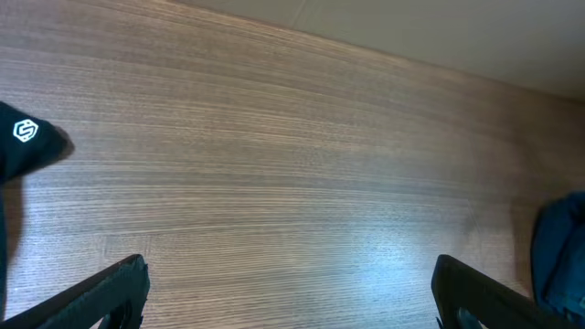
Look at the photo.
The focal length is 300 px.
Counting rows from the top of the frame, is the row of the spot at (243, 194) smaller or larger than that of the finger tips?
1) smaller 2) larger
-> 1)
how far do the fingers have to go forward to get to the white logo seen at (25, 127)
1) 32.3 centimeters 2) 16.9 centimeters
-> 2)
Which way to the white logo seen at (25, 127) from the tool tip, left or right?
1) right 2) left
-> 2)
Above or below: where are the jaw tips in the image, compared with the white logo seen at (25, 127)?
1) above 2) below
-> 2)
